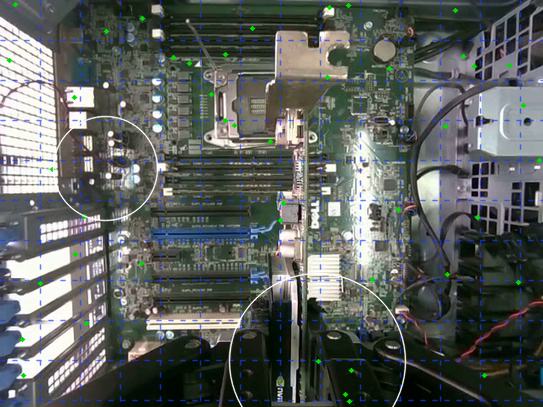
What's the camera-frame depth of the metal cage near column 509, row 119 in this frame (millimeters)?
233 millimetres

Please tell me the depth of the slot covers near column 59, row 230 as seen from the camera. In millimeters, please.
233 millimetres

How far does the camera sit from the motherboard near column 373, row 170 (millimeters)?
312 millimetres

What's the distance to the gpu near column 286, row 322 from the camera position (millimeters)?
126 millimetres

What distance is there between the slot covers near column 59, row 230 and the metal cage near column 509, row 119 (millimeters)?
327 millimetres

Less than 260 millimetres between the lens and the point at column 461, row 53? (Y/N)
N

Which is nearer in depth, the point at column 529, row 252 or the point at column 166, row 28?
the point at column 529, row 252

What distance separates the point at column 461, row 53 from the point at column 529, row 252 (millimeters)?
205 millimetres

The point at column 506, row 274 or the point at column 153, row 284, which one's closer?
the point at column 506, row 274

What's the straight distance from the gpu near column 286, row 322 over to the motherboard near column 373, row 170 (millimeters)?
221 millimetres

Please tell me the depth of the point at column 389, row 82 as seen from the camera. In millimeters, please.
308 millimetres

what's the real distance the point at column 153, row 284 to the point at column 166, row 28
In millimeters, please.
230 millimetres

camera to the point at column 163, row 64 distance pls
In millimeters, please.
296 millimetres

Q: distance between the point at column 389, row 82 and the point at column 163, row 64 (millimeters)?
206 millimetres

